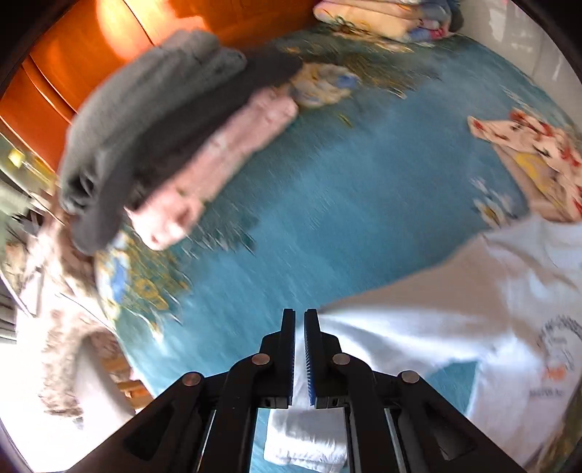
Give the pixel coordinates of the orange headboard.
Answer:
(73, 65)

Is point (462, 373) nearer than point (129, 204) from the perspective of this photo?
Yes

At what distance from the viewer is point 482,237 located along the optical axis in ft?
0.658

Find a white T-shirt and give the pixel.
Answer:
[454,309]

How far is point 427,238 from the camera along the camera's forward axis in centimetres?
21.8

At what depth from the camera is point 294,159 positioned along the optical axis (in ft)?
0.932

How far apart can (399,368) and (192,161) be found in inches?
12.79

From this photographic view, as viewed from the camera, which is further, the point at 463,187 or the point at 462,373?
the point at 463,187

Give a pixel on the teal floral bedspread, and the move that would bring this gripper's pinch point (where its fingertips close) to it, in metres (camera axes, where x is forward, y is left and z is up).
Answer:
(327,189), offset (0.128, -0.041, 0.114)

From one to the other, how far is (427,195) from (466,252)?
85 mm

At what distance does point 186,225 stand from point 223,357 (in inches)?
6.85

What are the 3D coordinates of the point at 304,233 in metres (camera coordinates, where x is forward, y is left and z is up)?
(0.245, -0.012, 0.024)

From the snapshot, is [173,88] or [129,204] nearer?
[173,88]

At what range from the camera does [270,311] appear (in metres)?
0.223

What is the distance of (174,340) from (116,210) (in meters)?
0.169

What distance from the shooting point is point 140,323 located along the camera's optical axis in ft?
0.784

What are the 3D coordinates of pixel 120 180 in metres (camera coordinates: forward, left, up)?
(0.170, 0.182, 0.078)

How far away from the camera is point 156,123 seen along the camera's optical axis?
0.164 meters

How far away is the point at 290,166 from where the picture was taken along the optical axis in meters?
0.281

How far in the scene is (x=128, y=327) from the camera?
239 millimetres
